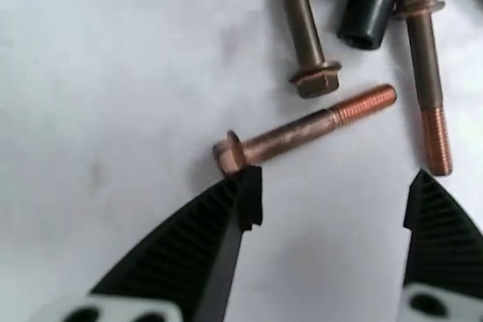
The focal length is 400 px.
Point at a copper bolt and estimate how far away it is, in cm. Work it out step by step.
Location: (303, 127)
Endpoints: (216, 160), (396, 95)
Span in pixels = sqrt((396 - 216)**2 + (160 - 95)**2) = 191 px
Actual span ~ 7.4 cm
Depth = focal length * actual span / span in pixels = 400 * 7.4 / 191 = 15.5 cm
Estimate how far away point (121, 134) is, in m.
0.143
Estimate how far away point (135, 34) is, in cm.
14.7
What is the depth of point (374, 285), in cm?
15.5
